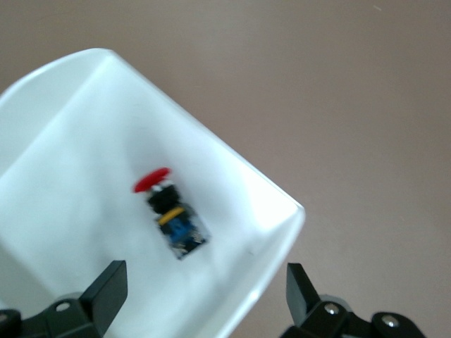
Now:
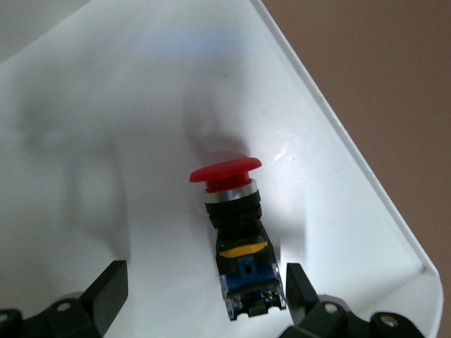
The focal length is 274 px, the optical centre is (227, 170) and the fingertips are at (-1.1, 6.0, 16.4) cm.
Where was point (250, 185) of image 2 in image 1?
[166, 181]
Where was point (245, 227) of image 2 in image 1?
[169, 205]
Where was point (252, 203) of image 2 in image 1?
[170, 190]
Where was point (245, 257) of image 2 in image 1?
[172, 220]
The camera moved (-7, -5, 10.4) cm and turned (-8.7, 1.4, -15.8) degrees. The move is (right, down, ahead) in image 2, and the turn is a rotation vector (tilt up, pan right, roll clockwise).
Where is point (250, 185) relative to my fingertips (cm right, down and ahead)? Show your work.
In image 1: (166, 181)
Lens distortion: small
Without the rotation = (166, 181) rotated by (8.7, -1.4, 15.8) degrees = (163, 121)
Disparity in x = 163 − 250 = -87 px
Pixels from centre = 163 − 227 = -64 px
Depth = (focal length × move right − pixels from centre × move ahead) ÷ disparity = (274 × (-7) − (-64) × 10.4) ÷ (-87) = (-1918 − (-665.6)) ÷ (-87) = -1252.4 ÷ (-87) = 14.4 cm
Right of the camera = (x − centre x) × depth ÷ focal length = (250 − 227) × 14.4 ÷ 274 = 1.2 cm
Down from the camera = (y − centre y) × depth ÷ focal length = (185 − 170) × 14.4 ÷ 274 = 0.8 cm
From the fingertips = (right, down, depth) − fingertips = (1.2, 0.8, 14.4) − (-1.1, 6.0, 16.4) = (2.3, -5.2, -2.0) cm
Would the fingertips close on that exact spot? no
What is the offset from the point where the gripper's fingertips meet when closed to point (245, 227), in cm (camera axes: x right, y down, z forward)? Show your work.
In image 1: (169, 205)
Lens distortion: small
Without the rotation = (169, 205) rotated by (8.7, -1.4, 15.8) degrees = (161, 146)
Disparity in x = 161 − 245 = -84 px
Pixels from centre = 161 − 227 = -66 px
Depth = (focal length × move right − pixels from centre × move ahead) ÷ disparity = (274 × (-7) − (-66) × 10.4) ÷ (-84) = (-1918 − (-686.4)) ÷ (-84) = -1231.6 ÷ (-84) = 14.7 cm
Right of the camera = (x − centre x) × depth ÷ focal length = (245 − 227) × 14.7 ÷ 274 = 1.0 cm
Down from the camera = (y − centre y) × depth ÷ focal length = (227 − 170) × 14.7 ÷ 274 = 3.1 cm
From the fingertips = (right, down, depth) − fingertips = (1.0, 3.1, 14.7) − (-1.1, 6.0, 16.4) = (2.1, -2.9, -1.7) cm
Would the fingertips close on that exact spot? no
